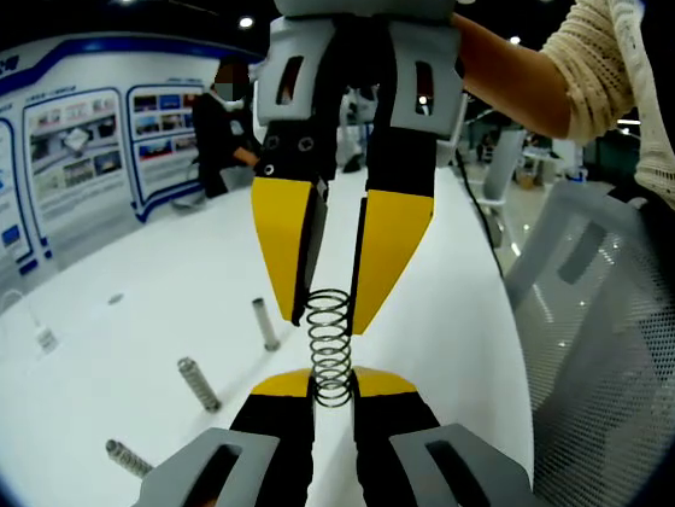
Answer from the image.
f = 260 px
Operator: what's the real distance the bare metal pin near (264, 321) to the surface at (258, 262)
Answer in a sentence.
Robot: The real-world distance between the bare metal pin near (264, 321) and the surface at (258, 262) is approximately 22.2 cm.
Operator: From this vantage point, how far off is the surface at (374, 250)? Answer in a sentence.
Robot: The camera sees the surface at (374, 250) at a depth of 7.3 cm.
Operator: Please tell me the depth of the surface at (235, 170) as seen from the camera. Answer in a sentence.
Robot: Seen from the camera, the surface at (235, 170) lies at a depth of 142.7 cm.
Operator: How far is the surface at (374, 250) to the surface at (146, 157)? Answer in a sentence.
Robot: The surface at (374, 250) and the surface at (146, 157) are 242.6 cm apart.
